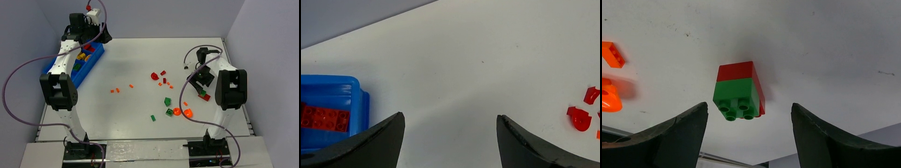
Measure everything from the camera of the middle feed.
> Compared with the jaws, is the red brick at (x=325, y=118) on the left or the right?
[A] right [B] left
B
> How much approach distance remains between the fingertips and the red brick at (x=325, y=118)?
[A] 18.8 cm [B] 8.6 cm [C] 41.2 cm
B
